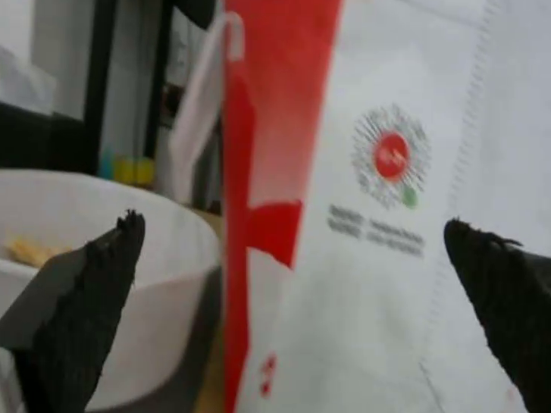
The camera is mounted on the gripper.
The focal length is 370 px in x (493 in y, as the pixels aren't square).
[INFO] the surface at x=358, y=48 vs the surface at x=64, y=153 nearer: surface at x=358, y=48
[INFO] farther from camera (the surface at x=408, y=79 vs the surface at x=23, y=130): surface at x=23, y=130
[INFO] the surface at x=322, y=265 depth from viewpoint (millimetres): 201
